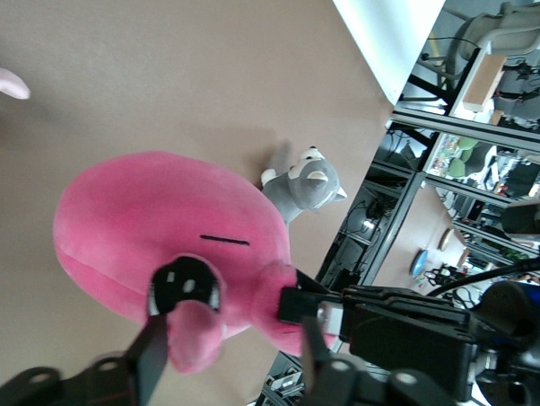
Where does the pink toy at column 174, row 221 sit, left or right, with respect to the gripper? left
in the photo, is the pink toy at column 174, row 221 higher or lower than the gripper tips higher
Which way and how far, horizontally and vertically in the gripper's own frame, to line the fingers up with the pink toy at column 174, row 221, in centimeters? left 4.8 centimeters, up 4.9 centimeters
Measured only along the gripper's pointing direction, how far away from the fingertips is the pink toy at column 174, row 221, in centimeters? 9.0 centimeters
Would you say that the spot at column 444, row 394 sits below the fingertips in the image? yes
